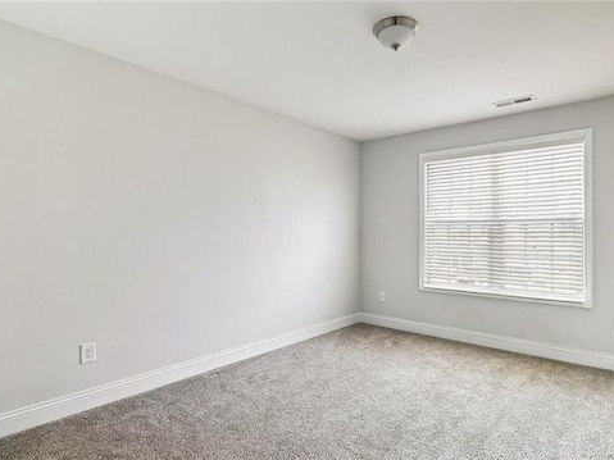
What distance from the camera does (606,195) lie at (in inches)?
125

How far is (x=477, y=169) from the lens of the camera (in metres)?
4.03

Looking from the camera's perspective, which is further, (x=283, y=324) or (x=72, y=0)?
(x=283, y=324)

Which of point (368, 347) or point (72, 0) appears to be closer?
point (72, 0)

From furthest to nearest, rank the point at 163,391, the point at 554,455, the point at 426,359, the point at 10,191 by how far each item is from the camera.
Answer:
1. the point at 426,359
2. the point at 163,391
3. the point at 10,191
4. the point at 554,455

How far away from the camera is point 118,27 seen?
2.39 metres

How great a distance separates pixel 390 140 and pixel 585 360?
304cm

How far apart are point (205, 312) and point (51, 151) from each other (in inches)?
63.0

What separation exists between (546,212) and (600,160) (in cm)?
61

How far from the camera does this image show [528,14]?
2.05 meters

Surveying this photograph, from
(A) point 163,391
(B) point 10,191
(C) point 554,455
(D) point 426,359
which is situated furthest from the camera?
(D) point 426,359

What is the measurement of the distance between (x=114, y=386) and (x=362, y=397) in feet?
5.62

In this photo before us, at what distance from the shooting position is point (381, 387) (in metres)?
2.89

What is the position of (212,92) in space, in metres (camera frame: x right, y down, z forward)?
(-0.80, -1.17, 3.37)

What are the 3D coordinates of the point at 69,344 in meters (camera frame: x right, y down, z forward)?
(-1.50, 0.73, 2.58)

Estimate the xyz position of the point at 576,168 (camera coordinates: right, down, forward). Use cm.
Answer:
(246, -56, 337)

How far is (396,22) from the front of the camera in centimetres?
214

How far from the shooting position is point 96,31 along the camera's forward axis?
244 centimetres

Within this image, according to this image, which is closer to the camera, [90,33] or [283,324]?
[90,33]

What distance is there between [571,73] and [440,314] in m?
2.62

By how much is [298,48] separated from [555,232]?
283cm

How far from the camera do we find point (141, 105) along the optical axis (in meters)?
2.94

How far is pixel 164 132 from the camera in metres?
3.06
